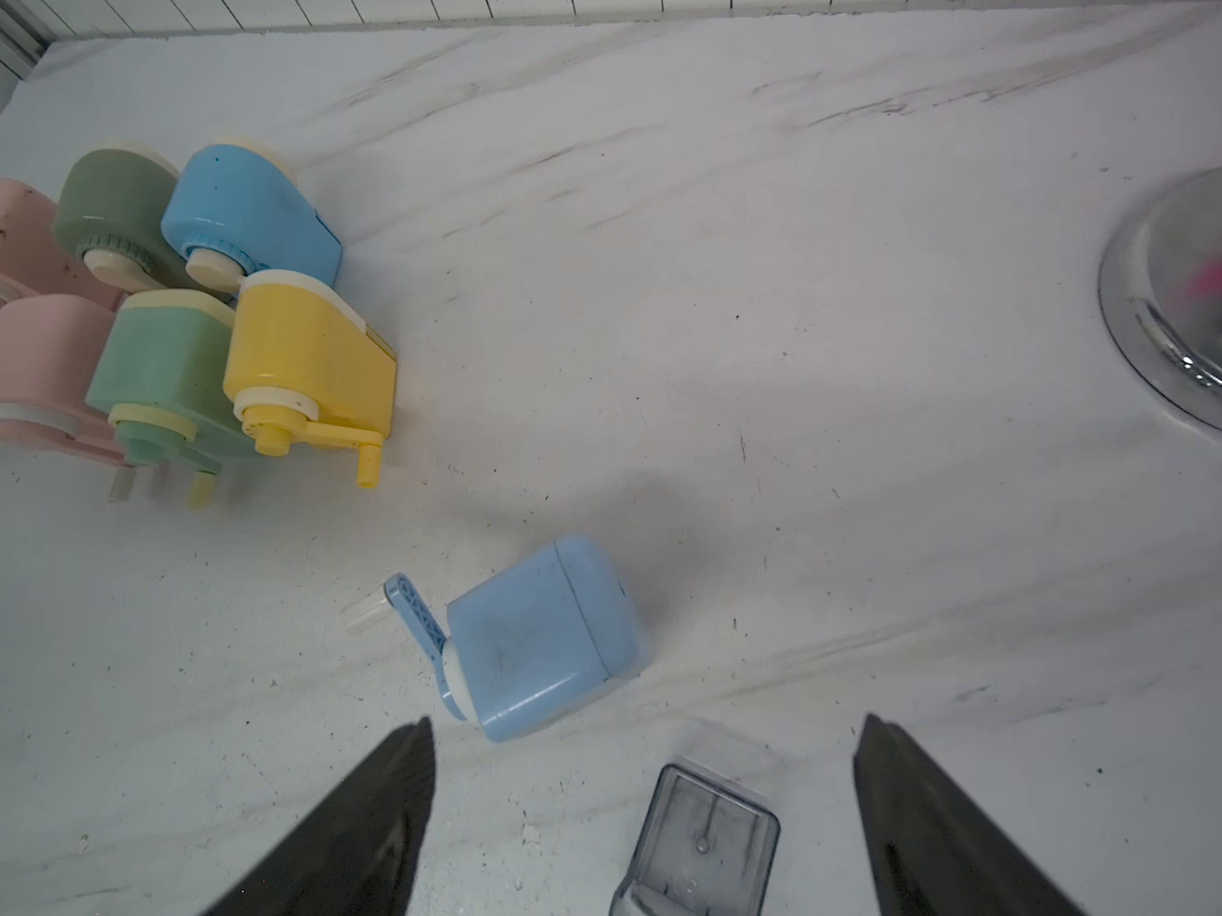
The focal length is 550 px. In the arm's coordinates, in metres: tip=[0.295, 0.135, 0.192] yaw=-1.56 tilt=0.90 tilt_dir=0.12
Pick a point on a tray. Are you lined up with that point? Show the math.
Tray: pixel (698, 852)
Where the gripper would land if it went straight down: (699, 730)
Offset right in the image ≈ -0.002 m
Offset up in the image ≈ -0.044 m
Image right, in the arm's axes = (cos(yaw), sin(yaw)) = (cos(-1.56), sin(-1.56)) = (0.011, -1.000)
Image up, in the arm's axes = (-sin(yaw), cos(yaw)) = (1.000, 0.011)
Move = offset right × image right + offset up × image up = -0.002 × (0.011, -1.000) + (-0.044) × (1.000, 0.011) = (-0.044, 0.002) m
New position = tip + move = (0.295, 0.135) + (-0.044, 0.002) = (0.251, 0.137) m
Length of the move = √((-0.044)² + 0.002²) = 0.044 m
Lined up (within 0.02 m)? 0.044 ≥ 0.02, so no
